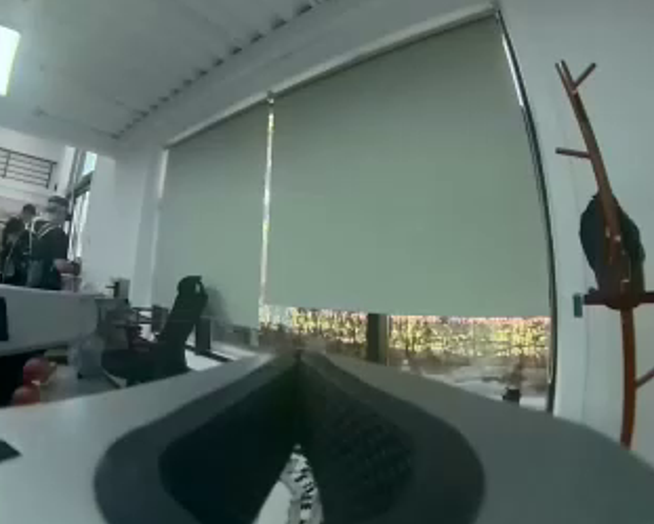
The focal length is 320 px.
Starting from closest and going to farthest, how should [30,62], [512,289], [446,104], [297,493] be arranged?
[297,493], [512,289], [446,104], [30,62]

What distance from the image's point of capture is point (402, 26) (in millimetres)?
1612

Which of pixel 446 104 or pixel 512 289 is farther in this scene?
pixel 446 104

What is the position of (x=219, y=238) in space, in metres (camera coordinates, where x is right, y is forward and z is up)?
(-0.874, 2.509, 0.174)

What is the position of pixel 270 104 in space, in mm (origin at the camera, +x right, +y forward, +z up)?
(-448, 2306, 1256)

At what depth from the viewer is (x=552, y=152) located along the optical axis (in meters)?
1.11

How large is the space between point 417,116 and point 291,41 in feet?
3.44

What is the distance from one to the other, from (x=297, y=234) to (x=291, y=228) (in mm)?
74

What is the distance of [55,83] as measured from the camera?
211.9 cm

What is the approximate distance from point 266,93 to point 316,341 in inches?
75.20

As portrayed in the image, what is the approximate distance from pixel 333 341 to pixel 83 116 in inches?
143.56

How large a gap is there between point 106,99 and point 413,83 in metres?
3.04

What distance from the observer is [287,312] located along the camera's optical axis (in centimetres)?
217.5

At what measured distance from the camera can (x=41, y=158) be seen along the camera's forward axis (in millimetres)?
4165

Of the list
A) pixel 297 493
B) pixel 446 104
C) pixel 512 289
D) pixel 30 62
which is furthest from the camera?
pixel 30 62

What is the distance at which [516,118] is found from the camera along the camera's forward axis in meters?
1.35

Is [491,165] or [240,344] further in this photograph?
[240,344]

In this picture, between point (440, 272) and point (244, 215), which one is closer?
point (440, 272)

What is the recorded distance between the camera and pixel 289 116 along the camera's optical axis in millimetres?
2175

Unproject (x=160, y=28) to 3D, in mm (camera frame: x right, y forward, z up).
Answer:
(-1225, 1757, 1691)

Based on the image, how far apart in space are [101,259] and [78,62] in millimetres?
2384

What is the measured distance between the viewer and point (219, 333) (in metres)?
2.65

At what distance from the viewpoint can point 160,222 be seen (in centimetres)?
309.3
